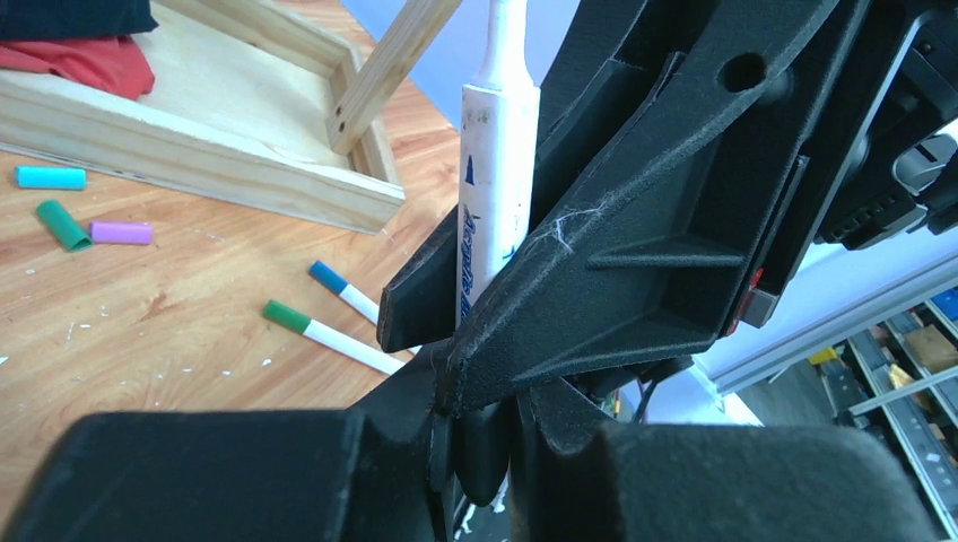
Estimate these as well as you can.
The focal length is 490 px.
- Is the blue-ended pen near (x=328, y=277) found on the right side of the jaws from the camera's view?
= Nope.
- Along the line the hand is pointing, how far ahead of the fingertips does the purple cap near (x=107, y=232) lie in centimetres? Round it. Digits only.
= 12
- How much more must the gripper move forward for its fingers to be level with the blue-ended pen near (x=328, y=277) in centimetres? Round it. Digits only.
= 16
